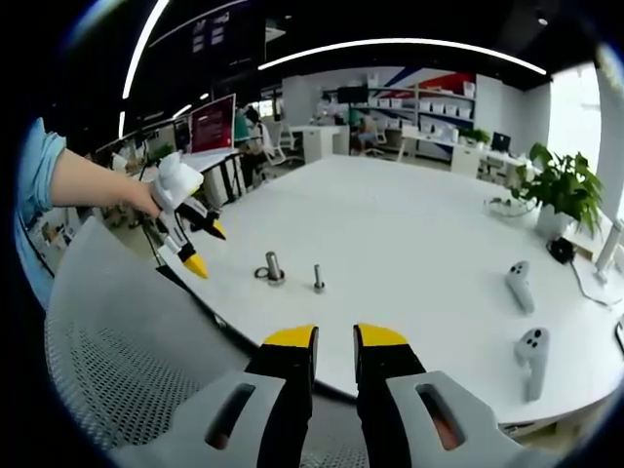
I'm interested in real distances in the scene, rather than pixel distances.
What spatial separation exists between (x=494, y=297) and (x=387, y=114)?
5346 millimetres

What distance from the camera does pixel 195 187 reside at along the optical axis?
27.1 cm

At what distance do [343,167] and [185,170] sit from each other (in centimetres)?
89.8

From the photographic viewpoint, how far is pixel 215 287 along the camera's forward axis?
382 mm

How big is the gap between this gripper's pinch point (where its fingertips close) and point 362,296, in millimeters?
236

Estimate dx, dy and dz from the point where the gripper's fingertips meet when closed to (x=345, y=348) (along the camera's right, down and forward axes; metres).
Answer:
(0.018, 0.110, 0.143)

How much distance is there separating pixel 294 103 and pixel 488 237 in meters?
6.459

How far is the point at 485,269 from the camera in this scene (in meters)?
0.371

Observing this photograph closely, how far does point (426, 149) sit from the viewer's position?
424.2 cm

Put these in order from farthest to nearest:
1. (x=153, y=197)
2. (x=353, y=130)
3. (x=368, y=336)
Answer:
1. (x=353, y=130)
2. (x=153, y=197)
3. (x=368, y=336)

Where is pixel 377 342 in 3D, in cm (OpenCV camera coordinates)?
(2.5, 5.1, 8.7)

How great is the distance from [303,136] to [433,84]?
3484 millimetres

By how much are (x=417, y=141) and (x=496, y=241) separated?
15.684ft

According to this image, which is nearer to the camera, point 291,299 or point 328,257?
point 291,299

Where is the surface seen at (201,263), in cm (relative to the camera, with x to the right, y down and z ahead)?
(-21.1, 4.8, 30.5)

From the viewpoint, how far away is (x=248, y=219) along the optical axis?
0.616 meters

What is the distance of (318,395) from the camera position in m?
0.214

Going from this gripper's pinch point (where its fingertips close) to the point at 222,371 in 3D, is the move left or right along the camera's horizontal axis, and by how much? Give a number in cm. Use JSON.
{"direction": "left", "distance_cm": 16.6}

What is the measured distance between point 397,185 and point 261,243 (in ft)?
1.933

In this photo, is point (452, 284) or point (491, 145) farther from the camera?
point (491, 145)

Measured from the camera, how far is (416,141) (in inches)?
168.97

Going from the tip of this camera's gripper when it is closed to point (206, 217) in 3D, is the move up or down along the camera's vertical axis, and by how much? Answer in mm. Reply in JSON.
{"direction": "up", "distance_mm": 89}

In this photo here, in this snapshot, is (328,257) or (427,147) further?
(427,147)

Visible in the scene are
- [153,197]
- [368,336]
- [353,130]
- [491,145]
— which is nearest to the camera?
[368,336]

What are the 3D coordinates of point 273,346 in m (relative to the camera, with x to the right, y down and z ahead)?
(-0.023, 0.049, 0.080)

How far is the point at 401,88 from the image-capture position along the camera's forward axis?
12.867 ft

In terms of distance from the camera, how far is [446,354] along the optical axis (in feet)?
0.774
